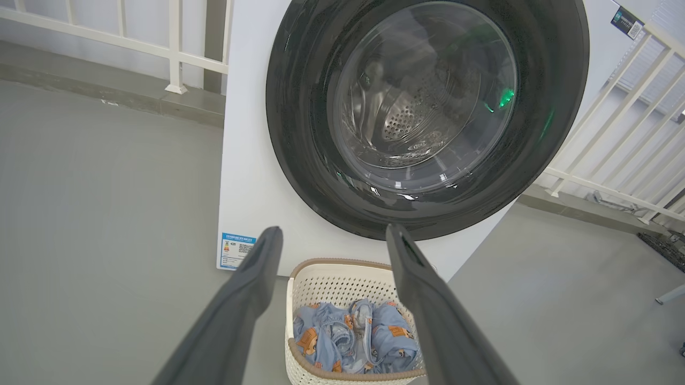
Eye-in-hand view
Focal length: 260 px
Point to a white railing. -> (177,53)
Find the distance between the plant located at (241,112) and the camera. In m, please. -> Not in the image.
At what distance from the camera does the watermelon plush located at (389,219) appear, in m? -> Not in this picture.
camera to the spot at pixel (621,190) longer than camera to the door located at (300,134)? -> Yes.
